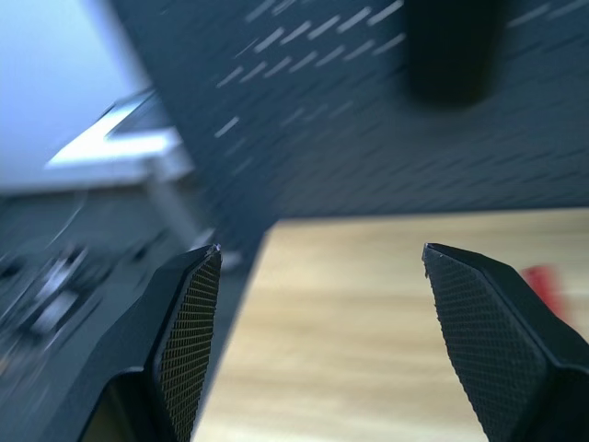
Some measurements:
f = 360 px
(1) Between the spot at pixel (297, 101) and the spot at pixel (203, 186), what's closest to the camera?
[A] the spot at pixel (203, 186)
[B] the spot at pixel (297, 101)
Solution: B
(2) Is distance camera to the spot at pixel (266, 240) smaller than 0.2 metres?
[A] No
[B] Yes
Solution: A
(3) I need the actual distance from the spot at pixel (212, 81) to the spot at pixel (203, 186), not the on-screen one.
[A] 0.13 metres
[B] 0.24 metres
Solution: A
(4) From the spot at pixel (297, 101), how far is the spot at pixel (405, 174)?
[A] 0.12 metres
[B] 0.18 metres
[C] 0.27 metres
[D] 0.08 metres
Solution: A
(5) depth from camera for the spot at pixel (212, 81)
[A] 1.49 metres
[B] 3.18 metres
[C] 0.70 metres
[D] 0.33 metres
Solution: D
